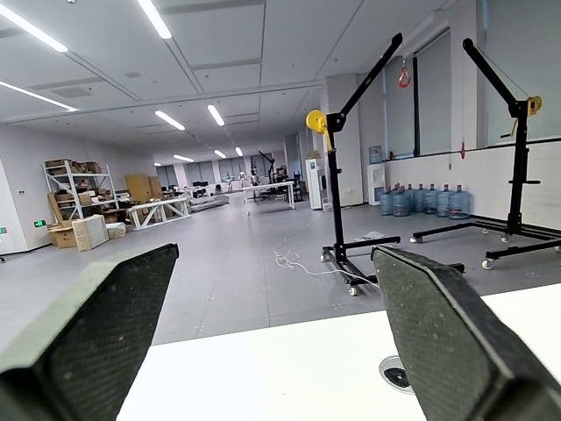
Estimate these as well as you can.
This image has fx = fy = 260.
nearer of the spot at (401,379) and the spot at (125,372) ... The spot at (125,372)
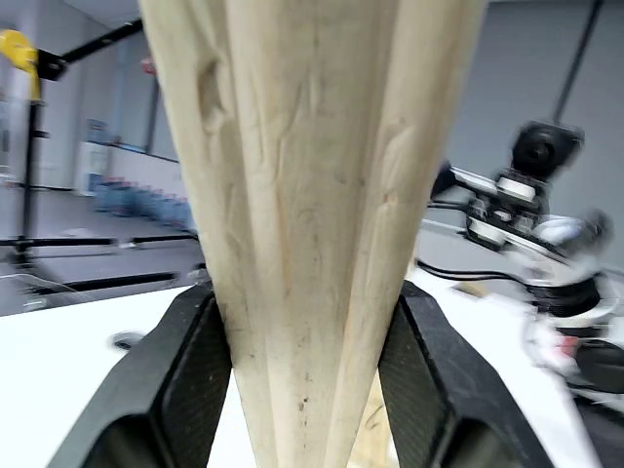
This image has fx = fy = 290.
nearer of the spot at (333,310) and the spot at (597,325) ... The spot at (333,310)
